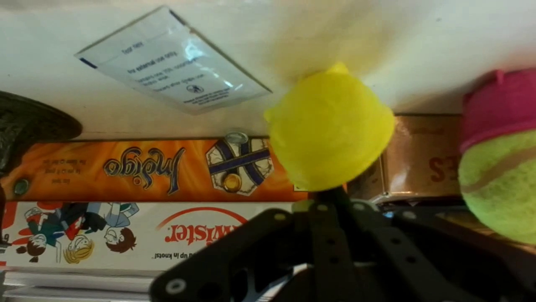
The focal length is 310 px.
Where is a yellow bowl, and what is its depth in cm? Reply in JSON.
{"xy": [331, 130], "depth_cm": 14.2}
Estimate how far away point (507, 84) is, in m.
0.15
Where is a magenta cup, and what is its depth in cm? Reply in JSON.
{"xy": [500, 107], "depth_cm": 15.0}
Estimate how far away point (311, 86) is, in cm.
14.9
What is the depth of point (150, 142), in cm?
25.2
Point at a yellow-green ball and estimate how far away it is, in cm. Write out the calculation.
Pixel: (502, 196)
Edge pixels: (497, 137), (497, 232)
Span in pixels = 232 - 137 = 95 px
True span ≈ 4.7 cm
Depth = focal length * true span / span in pixels = 310 * 4.7 / 95 = 15.3 cm
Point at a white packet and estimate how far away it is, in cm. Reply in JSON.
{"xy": [172, 71], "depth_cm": 15.2}
